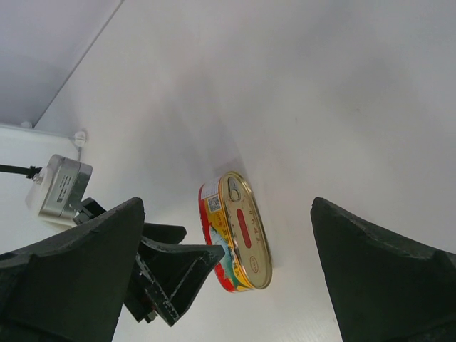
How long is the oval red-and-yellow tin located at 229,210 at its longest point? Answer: Around 133 mm.
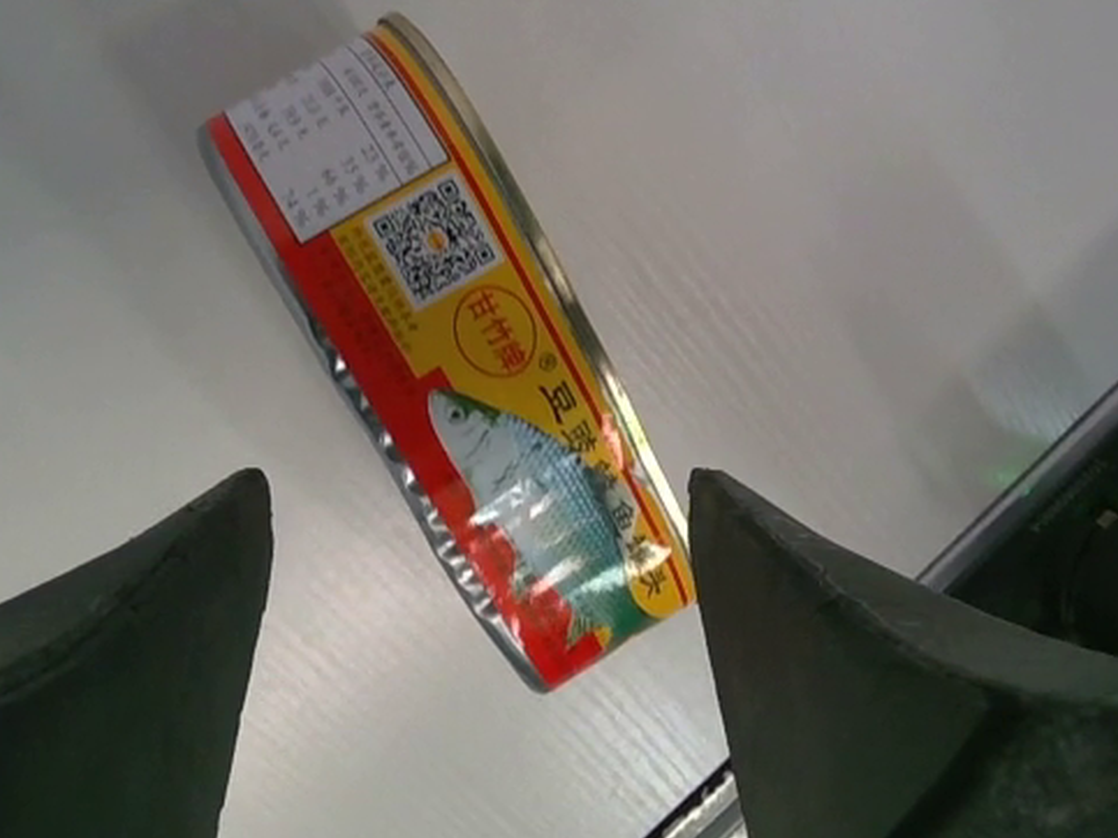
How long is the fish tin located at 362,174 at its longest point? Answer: Around 128 mm.
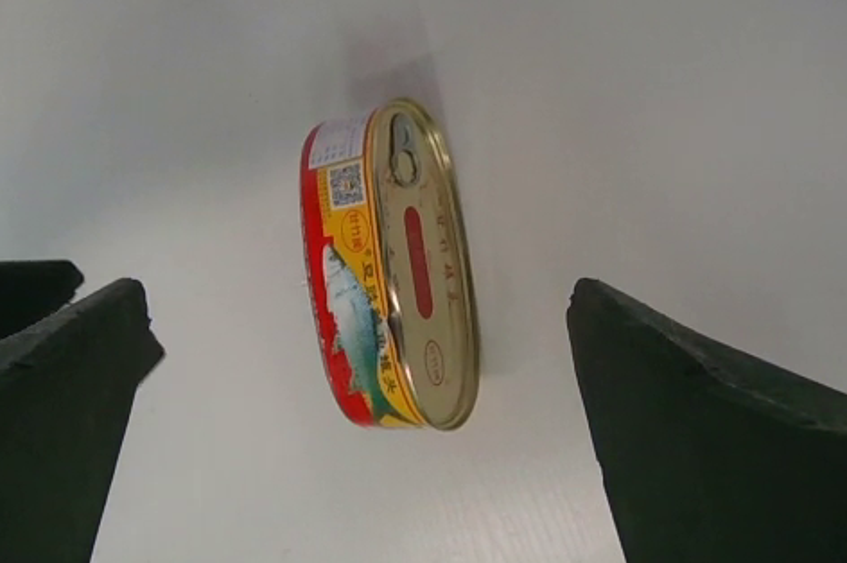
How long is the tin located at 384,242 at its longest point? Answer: Around 130 mm.
